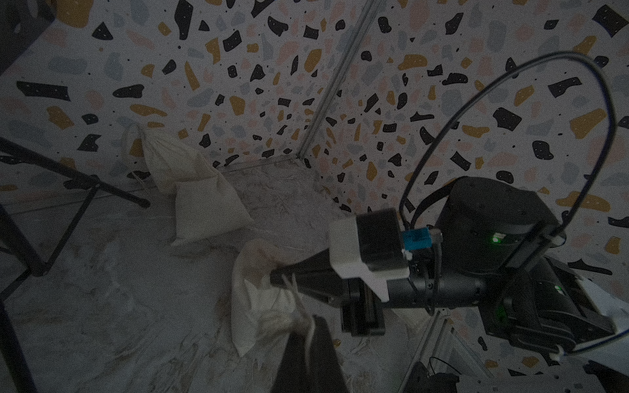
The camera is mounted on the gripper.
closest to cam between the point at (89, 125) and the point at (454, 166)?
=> The point at (89, 125)
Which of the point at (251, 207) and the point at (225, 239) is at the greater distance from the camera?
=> The point at (251, 207)
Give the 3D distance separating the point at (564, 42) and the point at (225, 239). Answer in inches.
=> 32.5 in
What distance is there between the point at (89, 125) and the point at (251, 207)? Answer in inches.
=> 14.2 in
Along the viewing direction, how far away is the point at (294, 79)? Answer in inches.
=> 25.2 in
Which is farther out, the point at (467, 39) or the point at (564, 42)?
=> The point at (467, 39)
